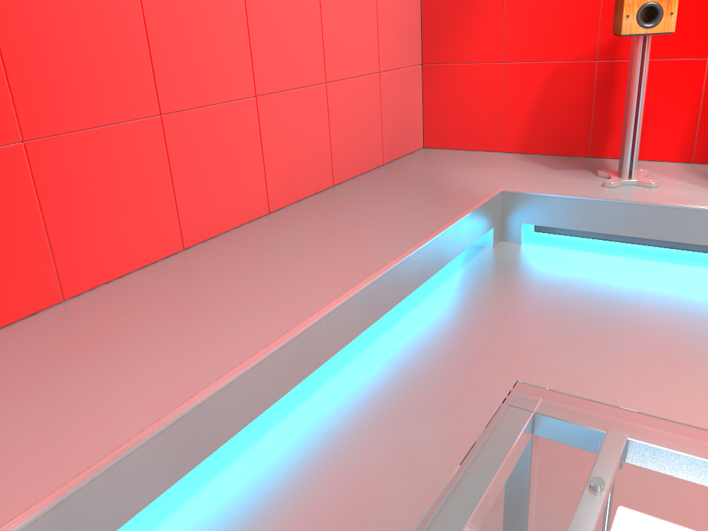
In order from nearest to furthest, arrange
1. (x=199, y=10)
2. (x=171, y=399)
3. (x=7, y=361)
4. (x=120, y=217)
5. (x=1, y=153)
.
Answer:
(x=171, y=399), (x=7, y=361), (x=1, y=153), (x=120, y=217), (x=199, y=10)

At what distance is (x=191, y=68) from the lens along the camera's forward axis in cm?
221

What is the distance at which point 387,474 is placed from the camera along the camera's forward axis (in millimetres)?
1468

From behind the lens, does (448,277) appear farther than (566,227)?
No

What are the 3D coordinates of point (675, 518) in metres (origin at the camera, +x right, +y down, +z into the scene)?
(0.21, 0.17, 0.41)

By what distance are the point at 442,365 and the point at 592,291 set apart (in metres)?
0.80

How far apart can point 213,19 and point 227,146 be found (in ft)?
1.53

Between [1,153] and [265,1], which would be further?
[265,1]

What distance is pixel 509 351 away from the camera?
1.97m

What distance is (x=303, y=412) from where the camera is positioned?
5.65 feet

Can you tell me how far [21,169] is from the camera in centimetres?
175

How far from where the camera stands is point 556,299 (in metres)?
2.30

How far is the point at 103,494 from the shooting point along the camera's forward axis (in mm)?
1177

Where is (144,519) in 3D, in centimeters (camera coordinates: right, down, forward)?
(-47, 57, 138)

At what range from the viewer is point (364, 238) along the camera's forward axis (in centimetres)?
231

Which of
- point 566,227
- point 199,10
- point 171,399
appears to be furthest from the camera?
point 566,227

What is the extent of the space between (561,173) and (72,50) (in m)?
2.24

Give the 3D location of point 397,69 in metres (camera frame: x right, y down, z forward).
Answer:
(0.24, -1.10, 3.44)

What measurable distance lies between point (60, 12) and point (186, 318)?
3.15ft

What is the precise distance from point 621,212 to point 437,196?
2.55 feet

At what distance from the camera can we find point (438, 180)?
3070 millimetres

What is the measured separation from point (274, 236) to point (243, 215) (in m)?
0.24

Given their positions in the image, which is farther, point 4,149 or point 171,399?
point 4,149
